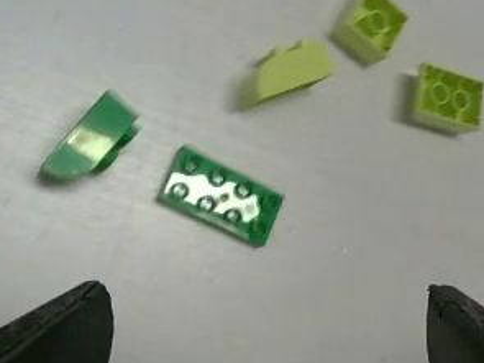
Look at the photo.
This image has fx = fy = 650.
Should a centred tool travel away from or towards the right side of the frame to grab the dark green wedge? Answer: Away from.
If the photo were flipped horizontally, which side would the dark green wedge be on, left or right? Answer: Right.
